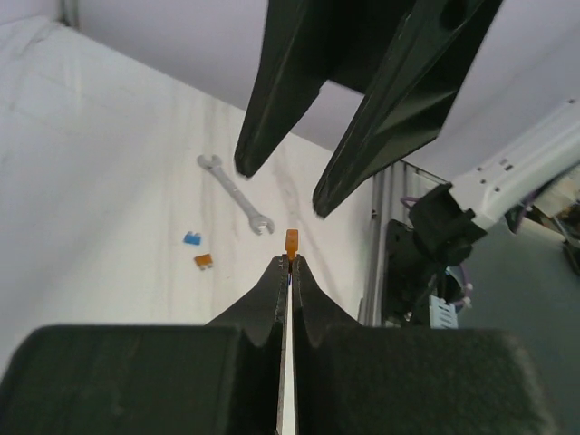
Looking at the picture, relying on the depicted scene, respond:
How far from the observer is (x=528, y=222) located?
76.7cm

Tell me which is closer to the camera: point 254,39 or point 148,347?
point 148,347

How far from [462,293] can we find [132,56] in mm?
737

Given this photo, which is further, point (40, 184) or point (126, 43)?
point (126, 43)

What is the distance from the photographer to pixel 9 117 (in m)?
0.47

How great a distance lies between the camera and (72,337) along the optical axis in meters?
0.03

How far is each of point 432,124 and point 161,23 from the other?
25.65 inches

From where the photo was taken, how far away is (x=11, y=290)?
1.086 ft

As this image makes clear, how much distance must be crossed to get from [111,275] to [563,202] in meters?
0.86

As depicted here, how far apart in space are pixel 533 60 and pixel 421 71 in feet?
2.02

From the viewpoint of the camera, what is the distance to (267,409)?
61 mm

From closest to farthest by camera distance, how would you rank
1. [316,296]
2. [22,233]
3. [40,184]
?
[316,296]
[22,233]
[40,184]

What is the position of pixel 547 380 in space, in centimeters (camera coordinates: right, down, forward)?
(36.4, 22.7, 49.6)

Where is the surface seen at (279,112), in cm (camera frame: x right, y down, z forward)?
(-0.5, -4.5, 15.1)

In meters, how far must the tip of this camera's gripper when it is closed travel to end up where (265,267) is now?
0.31

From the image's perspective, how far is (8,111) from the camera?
0.47 m

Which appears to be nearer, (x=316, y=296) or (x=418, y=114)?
(x=316, y=296)

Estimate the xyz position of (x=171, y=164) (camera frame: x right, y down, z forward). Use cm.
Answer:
(-17.4, -8.0, 51.9)

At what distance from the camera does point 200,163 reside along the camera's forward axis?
539 millimetres

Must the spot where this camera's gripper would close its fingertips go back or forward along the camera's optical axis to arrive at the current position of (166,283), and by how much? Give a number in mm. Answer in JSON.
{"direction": "forward", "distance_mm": 243}

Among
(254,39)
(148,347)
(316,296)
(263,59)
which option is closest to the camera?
(148,347)

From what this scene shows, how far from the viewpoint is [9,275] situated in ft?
1.11

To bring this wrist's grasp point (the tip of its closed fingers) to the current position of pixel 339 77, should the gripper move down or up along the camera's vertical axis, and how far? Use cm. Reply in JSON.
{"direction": "up", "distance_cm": 9.1}

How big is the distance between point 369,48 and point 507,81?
0.58 metres

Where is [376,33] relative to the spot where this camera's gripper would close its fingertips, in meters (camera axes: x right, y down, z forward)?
(0.046, -0.103, 0.012)

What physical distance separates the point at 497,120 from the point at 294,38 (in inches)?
26.17

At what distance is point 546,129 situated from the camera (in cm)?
38.6
